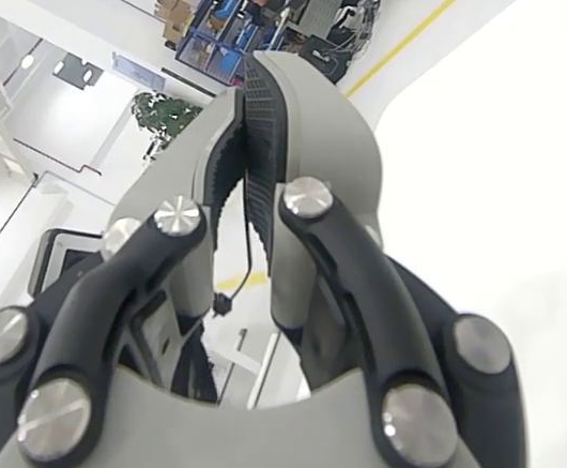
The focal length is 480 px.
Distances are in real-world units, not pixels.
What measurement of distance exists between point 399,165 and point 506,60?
19.4 cm

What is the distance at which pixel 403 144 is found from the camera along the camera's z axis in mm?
656

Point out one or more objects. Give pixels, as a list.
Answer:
- black zip tie [248,224]

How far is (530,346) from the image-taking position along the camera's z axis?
0.37m

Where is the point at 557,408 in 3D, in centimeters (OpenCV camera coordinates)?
(15.7, 9.1, 33.9)

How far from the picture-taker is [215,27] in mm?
5198

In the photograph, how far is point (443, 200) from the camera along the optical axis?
0.52 meters

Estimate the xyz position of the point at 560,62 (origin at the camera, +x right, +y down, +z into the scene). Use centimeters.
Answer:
(24.6, -15.3, 41.9)

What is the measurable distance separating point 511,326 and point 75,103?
10.85 meters

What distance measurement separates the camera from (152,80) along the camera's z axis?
5945mm

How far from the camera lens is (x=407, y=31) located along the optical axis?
3.03 metres

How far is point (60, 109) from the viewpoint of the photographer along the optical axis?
9.73m

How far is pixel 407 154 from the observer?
640mm
